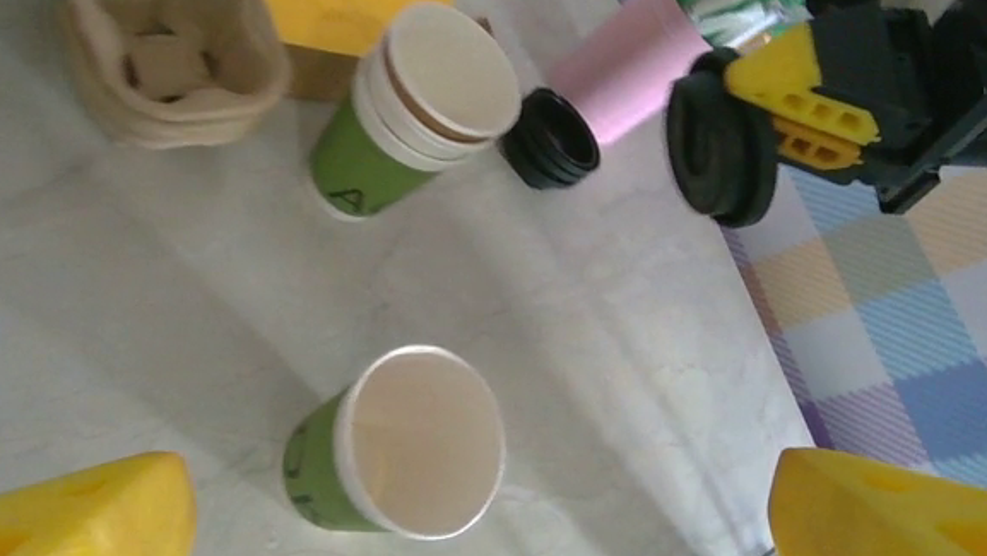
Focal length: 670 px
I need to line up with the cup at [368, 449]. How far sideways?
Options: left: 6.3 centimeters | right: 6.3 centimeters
left: 6.3 centimeters

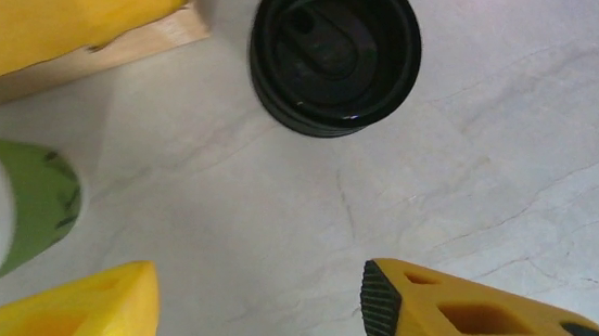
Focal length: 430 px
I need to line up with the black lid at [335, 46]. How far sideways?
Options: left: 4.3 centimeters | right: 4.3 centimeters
right: 4.3 centimeters

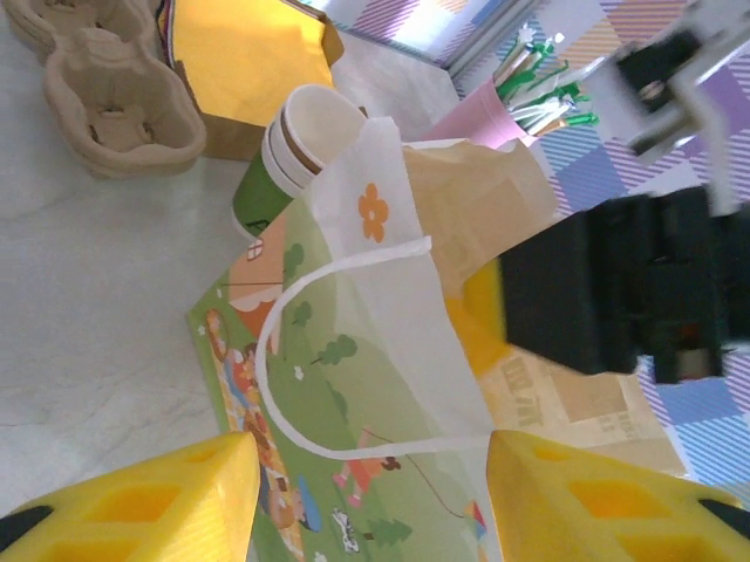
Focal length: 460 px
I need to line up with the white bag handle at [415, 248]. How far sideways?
right: 1.7 centimeters

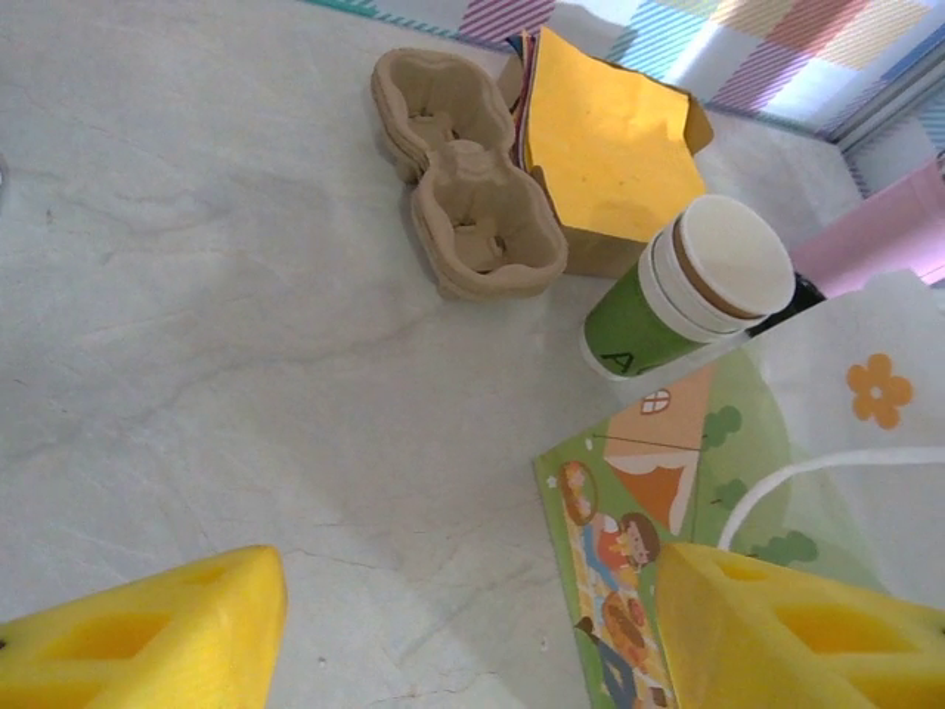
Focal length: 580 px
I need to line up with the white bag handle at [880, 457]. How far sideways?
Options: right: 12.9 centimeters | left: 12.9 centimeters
right: 12.9 centimeters

